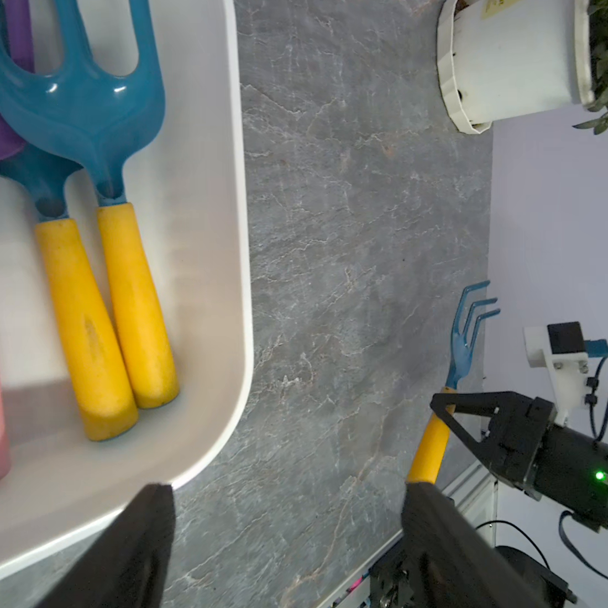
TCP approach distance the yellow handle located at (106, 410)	7.4cm
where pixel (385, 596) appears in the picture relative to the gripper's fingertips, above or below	below
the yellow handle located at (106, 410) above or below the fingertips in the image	above
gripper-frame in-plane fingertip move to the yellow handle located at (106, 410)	8.4cm left, then 4.1cm down
